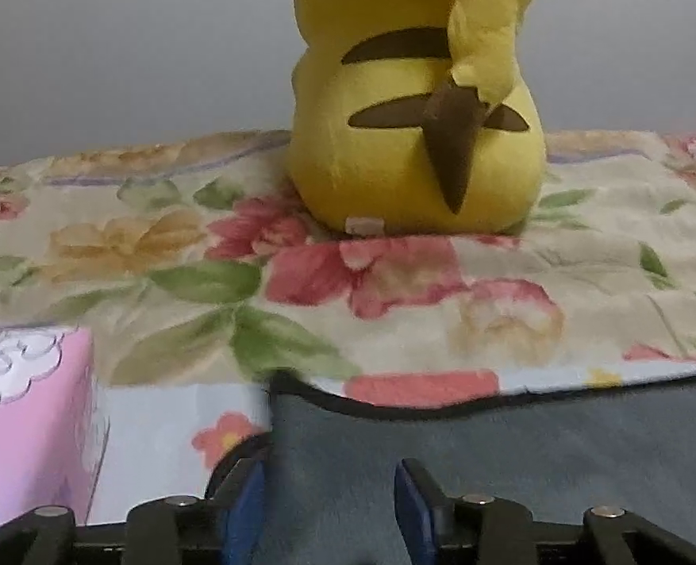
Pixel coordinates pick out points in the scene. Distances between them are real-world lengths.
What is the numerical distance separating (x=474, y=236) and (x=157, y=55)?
115.1cm

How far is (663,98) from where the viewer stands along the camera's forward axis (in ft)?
5.15

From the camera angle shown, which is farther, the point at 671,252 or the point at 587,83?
the point at 587,83

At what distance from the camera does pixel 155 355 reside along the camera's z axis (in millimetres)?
338

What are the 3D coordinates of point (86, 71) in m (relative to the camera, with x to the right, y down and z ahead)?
(-0.648, -0.544, 1.313)

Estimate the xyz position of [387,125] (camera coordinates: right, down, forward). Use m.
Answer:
(0.031, -0.123, 0.450)

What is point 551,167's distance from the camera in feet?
2.31

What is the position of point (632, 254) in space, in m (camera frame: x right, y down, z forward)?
(0.254, -0.029, 0.485)

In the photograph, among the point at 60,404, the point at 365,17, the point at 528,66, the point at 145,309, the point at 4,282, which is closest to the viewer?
the point at 60,404

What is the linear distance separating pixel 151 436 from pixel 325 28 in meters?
0.40

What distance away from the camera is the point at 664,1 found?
142.1 centimetres

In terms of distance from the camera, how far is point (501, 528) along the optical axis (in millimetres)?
90

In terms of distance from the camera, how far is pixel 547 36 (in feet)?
4.77

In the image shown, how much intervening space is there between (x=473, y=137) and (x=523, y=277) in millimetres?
114

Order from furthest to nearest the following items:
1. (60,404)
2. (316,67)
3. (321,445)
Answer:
(316,67) > (321,445) > (60,404)

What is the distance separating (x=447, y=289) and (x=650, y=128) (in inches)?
60.91

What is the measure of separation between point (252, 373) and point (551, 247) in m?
0.29

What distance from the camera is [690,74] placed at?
153.6cm

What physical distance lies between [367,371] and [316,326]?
0.06 m

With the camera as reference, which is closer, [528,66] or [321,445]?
[321,445]

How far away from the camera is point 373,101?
456 mm

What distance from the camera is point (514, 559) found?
0.257ft
